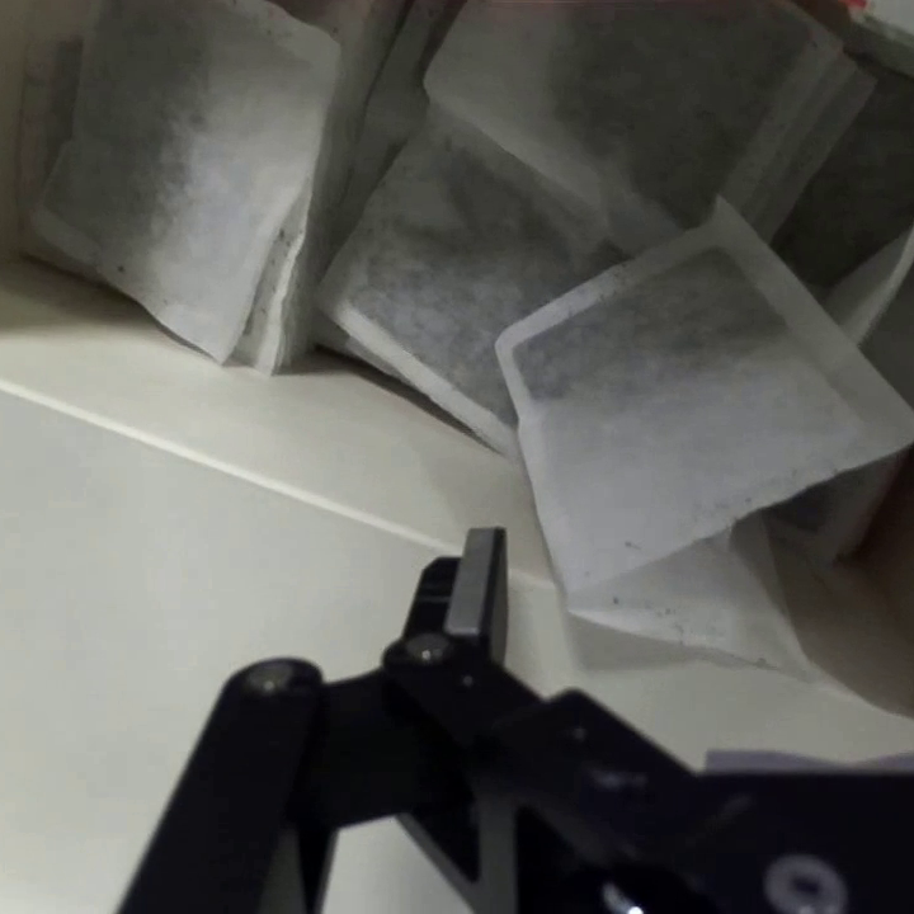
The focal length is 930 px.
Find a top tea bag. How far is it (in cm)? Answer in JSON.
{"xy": [644, 97], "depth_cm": 20.5}
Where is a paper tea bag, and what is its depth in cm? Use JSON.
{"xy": [182, 175], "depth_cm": 20.3}
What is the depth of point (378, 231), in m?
0.225
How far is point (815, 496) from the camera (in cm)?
25.3
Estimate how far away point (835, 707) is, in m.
0.186
